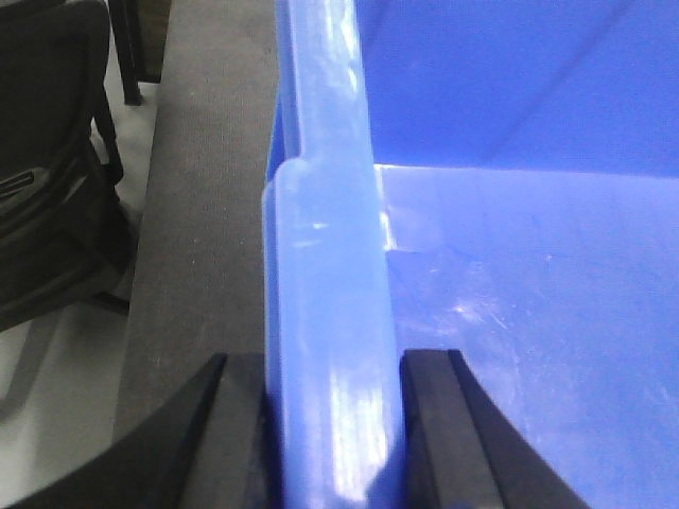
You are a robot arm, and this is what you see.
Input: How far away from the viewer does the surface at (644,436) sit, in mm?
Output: Somewhere near 280 millimeters.
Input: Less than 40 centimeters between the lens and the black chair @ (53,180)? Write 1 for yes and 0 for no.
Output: 0
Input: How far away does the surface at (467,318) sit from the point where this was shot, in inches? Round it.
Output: 11 inches, roughly.
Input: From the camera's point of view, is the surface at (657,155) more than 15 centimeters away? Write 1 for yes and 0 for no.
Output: 1
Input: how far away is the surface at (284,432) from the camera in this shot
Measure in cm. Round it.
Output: That's 8 centimeters.
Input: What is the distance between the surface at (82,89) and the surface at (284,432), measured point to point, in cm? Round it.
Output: It comes to 70 centimeters.
